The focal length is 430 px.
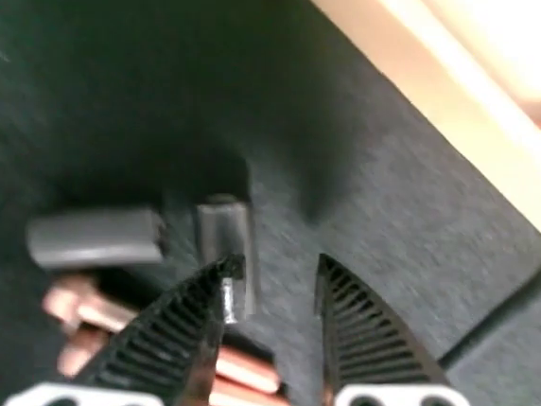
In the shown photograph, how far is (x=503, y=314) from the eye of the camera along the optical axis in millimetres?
160

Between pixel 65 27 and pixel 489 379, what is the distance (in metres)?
0.189

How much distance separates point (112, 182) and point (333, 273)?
76mm

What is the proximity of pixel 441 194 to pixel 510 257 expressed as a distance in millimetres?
35

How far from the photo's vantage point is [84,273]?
13.6 cm

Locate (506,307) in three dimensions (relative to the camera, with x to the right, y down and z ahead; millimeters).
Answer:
(86, 38, 160)

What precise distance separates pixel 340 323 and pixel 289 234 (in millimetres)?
52

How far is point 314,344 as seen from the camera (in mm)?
158

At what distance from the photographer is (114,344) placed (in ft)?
0.290

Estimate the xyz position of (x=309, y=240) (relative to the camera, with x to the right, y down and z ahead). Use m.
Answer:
(0.014, 0.013, 0.150)

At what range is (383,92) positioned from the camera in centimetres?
14.0

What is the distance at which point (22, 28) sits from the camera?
0.414ft

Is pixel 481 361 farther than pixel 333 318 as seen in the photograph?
Yes

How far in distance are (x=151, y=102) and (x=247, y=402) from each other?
10.6 centimetres

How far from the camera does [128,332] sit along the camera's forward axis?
92mm

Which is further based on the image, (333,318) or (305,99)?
(305,99)

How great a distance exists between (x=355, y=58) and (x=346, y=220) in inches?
2.10

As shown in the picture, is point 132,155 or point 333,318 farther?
point 132,155

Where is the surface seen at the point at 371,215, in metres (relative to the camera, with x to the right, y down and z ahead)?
(0.035, 0.004, 0.150)

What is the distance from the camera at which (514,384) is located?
166 millimetres

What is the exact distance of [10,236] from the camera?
13.9 centimetres
